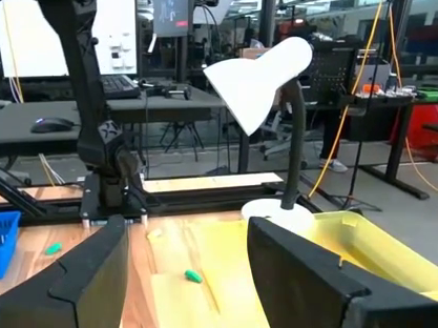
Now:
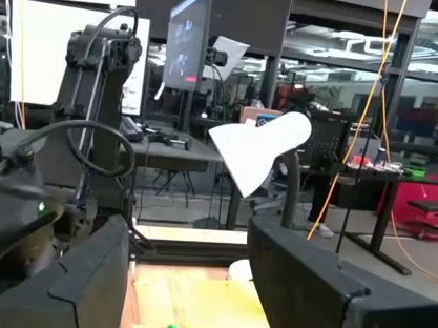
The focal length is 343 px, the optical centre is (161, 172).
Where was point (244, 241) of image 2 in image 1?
[254, 182]
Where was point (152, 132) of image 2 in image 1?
[150, 87]
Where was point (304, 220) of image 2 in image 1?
[316, 158]
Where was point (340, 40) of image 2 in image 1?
out of view
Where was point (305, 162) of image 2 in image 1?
[311, 98]
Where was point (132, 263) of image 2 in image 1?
[144, 217]
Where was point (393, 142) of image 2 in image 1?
[404, 65]
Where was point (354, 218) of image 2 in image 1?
[367, 149]
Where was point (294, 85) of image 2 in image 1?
[294, 20]
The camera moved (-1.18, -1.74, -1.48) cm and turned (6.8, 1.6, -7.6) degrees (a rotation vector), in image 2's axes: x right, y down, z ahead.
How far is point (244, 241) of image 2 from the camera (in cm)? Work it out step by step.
Same point in image 1: (254, 182)
Lens distortion: small
Without the rotation = (254, 182) rotated by (-6.8, -1.6, 7.6) degrees = (240, 234)
Parallax in y = 234 - 241 = -7 px, too small to triangulate
Estimated depth ≈ 80.0 cm
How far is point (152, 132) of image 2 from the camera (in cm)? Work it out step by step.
Same point in image 1: (150, 87)
Lens distortion: small
Without the rotation = (150, 87) rotated by (-6.8, -1.6, 7.6) degrees = (149, 128)
Parallax in y = 128 - 132 = -4 px, too small to triangulate
Estimated depth ≈ 121.6 cm
